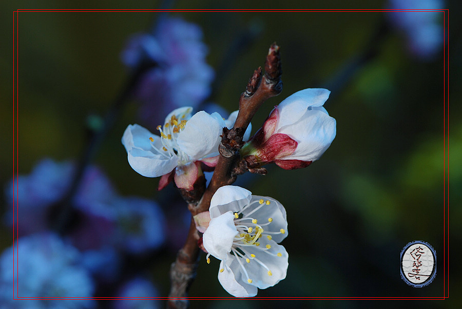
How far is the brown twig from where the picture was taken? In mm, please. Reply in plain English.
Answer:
Seen from the camera, the brown twig lies at a depth of 122mm.
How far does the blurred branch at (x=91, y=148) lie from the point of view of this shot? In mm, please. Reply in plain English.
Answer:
The blurred branch at (x=91, y=148) lies at roughly 190mm from the camera.
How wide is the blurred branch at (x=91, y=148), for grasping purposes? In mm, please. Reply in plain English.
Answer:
The width of the blurred branch at (x=91, y=148) is 5mm.
